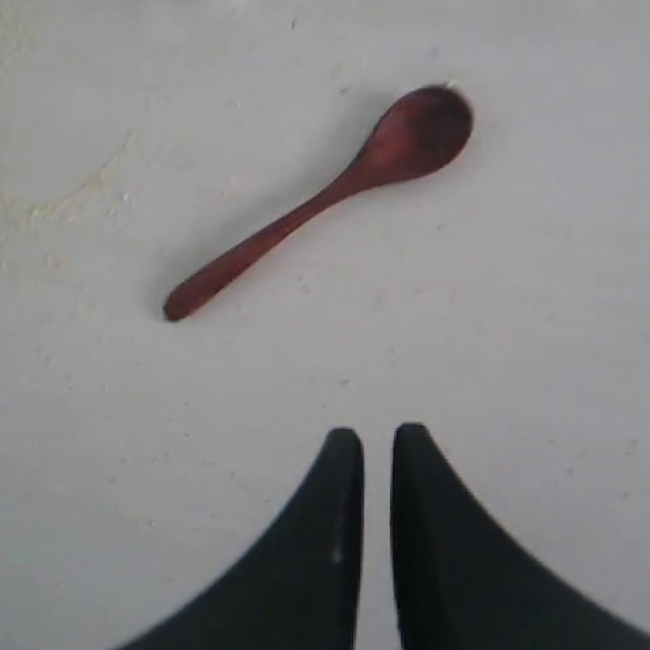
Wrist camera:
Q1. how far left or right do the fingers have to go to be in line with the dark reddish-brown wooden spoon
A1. 0.027 m to the right

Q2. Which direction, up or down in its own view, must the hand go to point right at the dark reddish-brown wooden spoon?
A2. up

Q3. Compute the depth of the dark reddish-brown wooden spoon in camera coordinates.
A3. approx. 0.323 m

